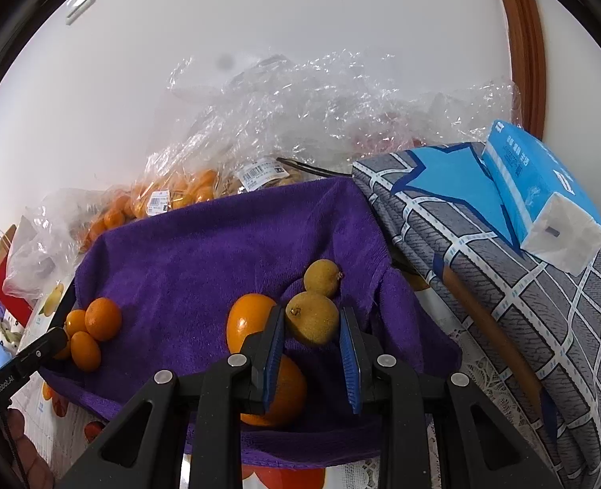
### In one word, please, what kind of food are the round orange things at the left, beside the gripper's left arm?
Fruit

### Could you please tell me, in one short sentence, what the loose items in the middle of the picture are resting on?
They are resting on a soft purple cloth.

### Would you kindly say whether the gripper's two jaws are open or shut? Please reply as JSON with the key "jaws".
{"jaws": "open"}

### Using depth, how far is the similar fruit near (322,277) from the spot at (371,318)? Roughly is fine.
5 centimetres.

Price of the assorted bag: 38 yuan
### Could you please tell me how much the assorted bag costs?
It costs 38 yuan.

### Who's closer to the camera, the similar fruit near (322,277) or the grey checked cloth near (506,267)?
The grey checked cloth.

